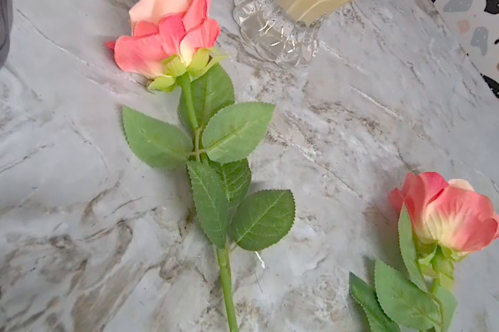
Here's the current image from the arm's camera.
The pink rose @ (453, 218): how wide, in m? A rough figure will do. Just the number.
0.05
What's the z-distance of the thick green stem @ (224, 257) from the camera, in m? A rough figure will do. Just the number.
0.25
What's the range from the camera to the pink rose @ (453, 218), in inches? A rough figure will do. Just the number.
13
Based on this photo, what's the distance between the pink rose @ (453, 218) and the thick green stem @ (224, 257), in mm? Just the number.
190
